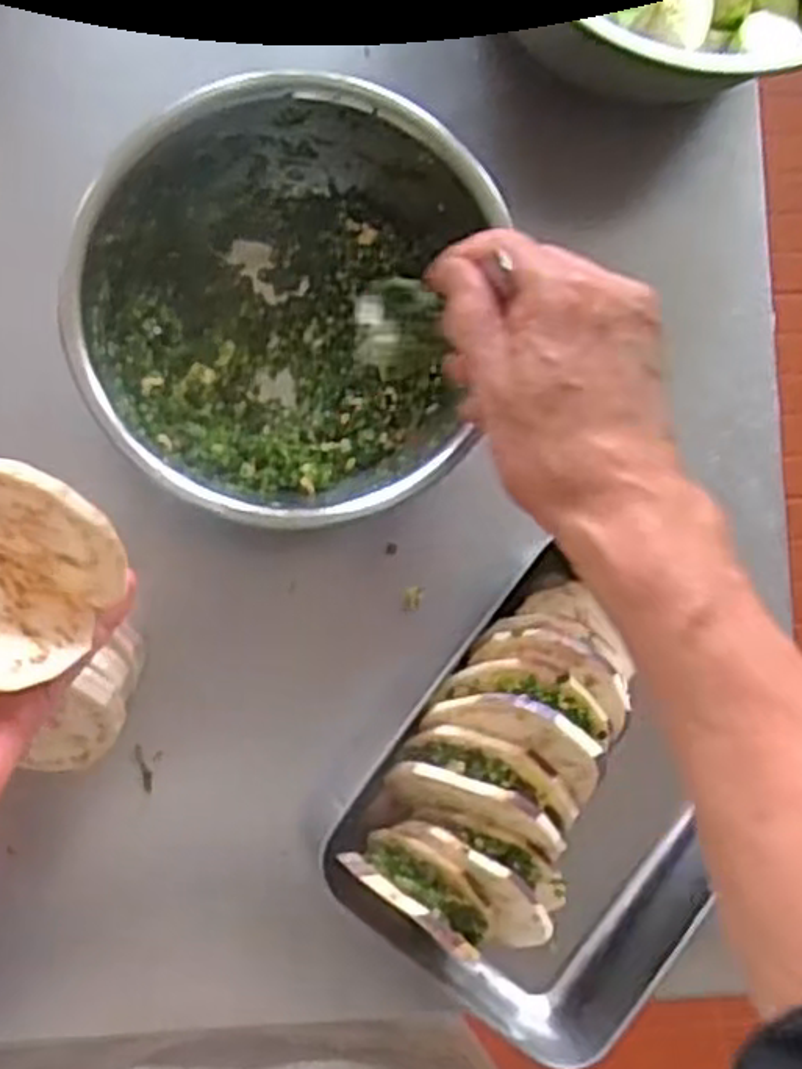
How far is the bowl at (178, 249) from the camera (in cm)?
57.6
